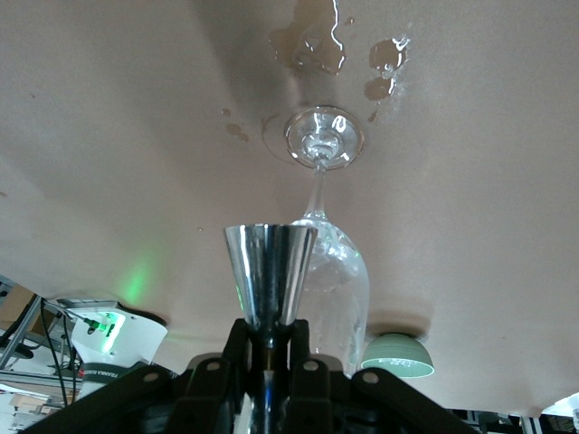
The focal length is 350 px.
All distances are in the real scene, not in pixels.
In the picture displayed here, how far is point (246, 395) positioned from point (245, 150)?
9.28 inches

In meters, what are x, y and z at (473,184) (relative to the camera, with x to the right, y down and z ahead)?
(0.170, -0.034, 0.328)

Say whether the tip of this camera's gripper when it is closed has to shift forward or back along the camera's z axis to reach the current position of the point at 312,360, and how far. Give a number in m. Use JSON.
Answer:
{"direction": "back", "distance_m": 0.044}

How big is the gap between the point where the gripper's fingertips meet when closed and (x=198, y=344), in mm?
826

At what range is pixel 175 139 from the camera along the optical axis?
0.329m

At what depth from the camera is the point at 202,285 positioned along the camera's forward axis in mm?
599

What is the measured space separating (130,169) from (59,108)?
83 millimetres

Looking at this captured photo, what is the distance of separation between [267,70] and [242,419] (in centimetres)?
22.7

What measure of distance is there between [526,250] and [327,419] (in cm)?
41.0

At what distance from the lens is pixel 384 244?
42.8cm

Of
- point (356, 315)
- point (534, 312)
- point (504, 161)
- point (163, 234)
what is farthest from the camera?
point (534, 312)

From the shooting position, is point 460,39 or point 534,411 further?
point 534,411

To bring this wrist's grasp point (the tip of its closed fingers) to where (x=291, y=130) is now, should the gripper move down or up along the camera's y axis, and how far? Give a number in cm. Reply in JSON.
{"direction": "up", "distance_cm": 14.0}

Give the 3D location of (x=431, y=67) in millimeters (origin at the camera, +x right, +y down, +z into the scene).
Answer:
(97, -107, 242)

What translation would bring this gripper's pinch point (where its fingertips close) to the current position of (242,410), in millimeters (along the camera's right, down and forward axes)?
(-9, 12, -28)

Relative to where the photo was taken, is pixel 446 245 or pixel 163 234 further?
pixel 163 234

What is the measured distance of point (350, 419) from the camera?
0.108 metres

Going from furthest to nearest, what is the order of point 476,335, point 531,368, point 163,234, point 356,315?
point 531,368 > point 476,335 > point 163,234 > point 356,315

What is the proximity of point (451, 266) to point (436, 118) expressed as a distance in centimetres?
24.1

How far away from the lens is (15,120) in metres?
0.334

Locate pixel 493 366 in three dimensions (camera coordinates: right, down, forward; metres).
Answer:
(0.443, 0.321, 0.765)

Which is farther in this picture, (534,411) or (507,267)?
(534,411)

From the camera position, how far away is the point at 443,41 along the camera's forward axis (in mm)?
227

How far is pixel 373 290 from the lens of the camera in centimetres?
53.5

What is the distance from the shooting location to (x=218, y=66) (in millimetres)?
262

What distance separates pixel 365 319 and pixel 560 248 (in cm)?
30.5

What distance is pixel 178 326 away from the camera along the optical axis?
2.669 feet
